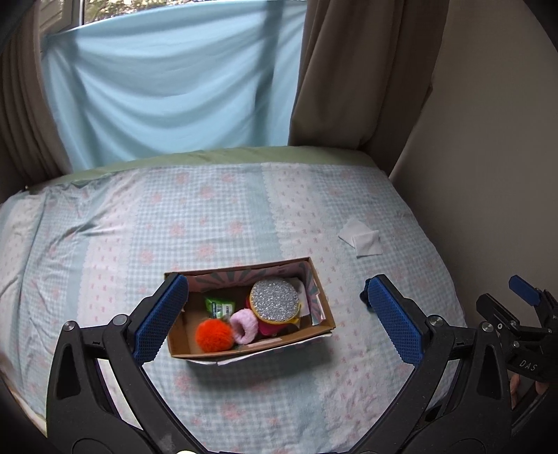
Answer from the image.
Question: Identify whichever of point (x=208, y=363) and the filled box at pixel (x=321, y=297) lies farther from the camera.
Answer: The filled box at pixel (x=321, y=297)

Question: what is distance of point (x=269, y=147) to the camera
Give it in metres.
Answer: ~0.859 metres

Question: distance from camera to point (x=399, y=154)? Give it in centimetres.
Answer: ~93.5 centimetres

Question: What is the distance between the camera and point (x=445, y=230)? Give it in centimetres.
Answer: ~71.0 centimetres

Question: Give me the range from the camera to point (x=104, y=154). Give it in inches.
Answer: ~33.2 inches

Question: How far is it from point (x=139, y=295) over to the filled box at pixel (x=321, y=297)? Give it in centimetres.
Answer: ~43.5 centimetres

